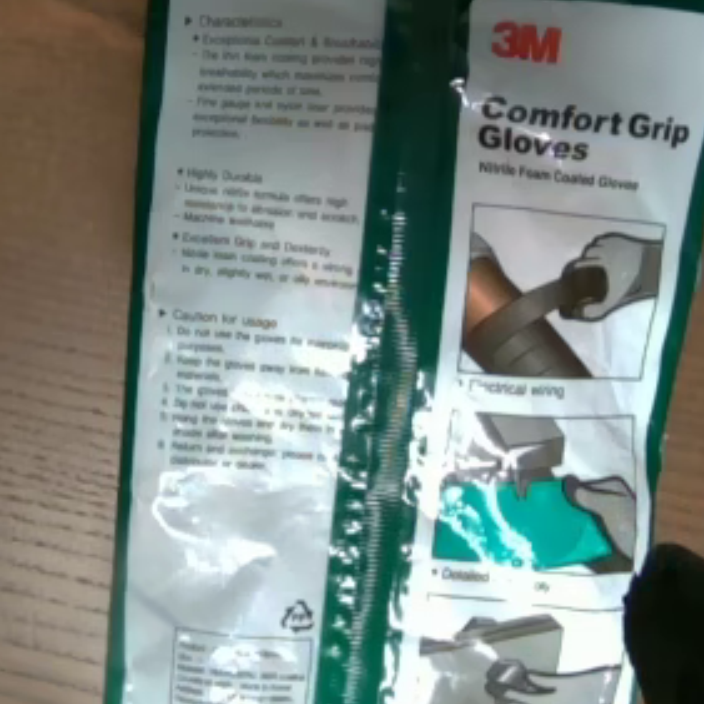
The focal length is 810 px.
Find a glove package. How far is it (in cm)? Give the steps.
Position in the image: (448, 18)
Endpoints: (136, 283), (684, 317)
Apparent size = √((684 − 136)² + (317 − 283)²) = 549 px
True size ≈ 13.3 cm
Distance = focal length × true size / apparent size = 810 × 13.3 / 549 = 19.6 cm
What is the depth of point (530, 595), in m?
0.195
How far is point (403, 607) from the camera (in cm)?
19.6
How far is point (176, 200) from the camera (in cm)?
19.1
